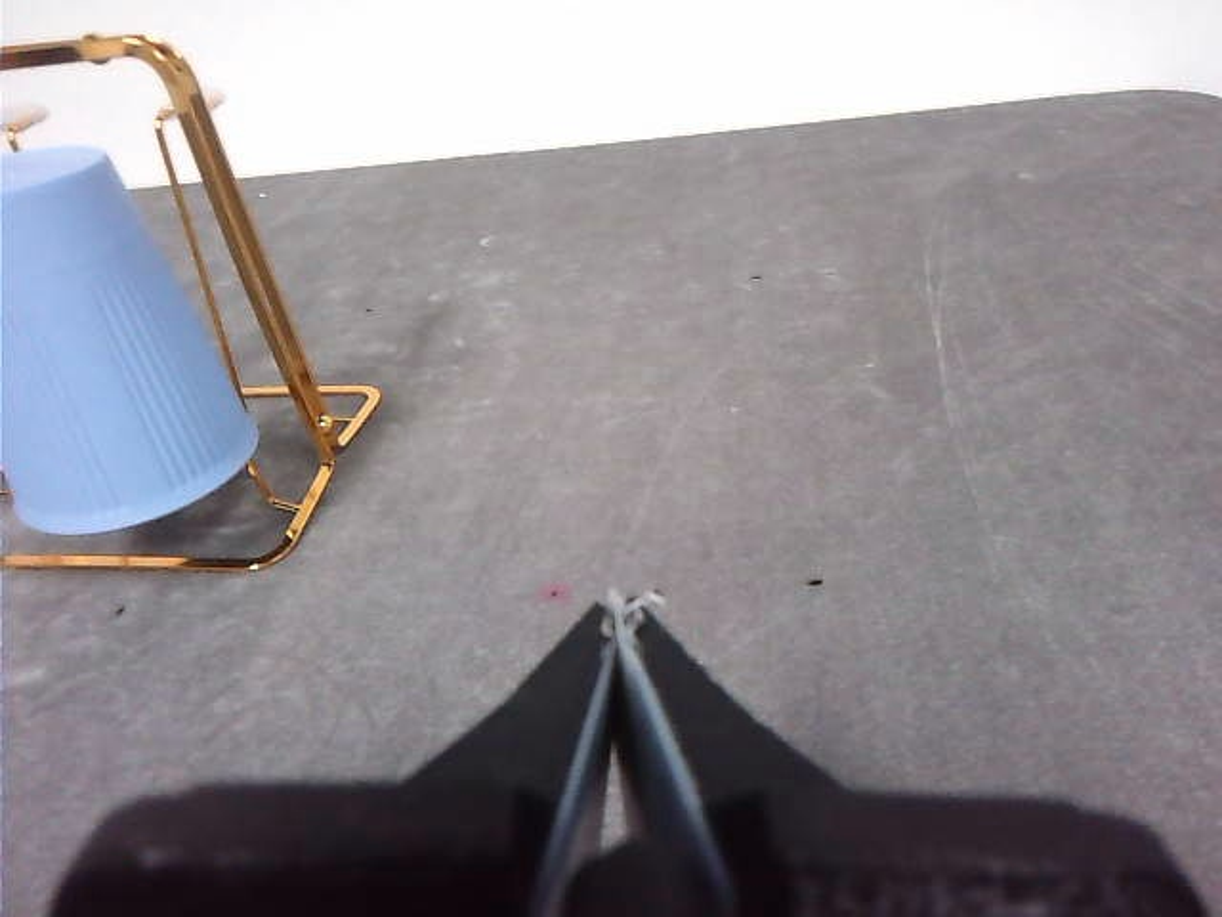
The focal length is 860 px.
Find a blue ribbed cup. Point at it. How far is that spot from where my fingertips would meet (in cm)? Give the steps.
Where the fingertips would meet: at (625, 622), depth ≈ 13.4 cm
Blue ribbed cup: at (125, 421), depth ≈ 27.3 cm
Forward = object depth - fingertip depth = 27.3 - 13.4 = 13.9 cm
Right of the fingertips ≈ -15.8 cm
Down from the fingertips ≈ -3.7 cm
Distance = sqrt(forward^2 + right^2 + down^2) = sqrt(13.9^2 + (-15.8)^2 + (-3.7)^2) = 21.4 cm
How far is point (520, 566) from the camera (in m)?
0.311
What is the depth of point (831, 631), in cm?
27.2
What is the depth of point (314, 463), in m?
0.376
